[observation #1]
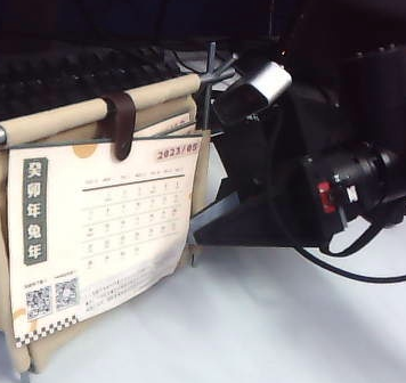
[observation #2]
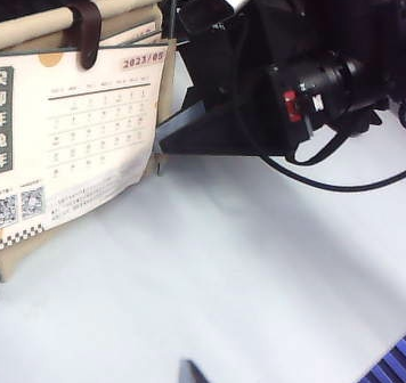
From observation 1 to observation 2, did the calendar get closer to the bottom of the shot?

No.

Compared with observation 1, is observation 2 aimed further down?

Yes.

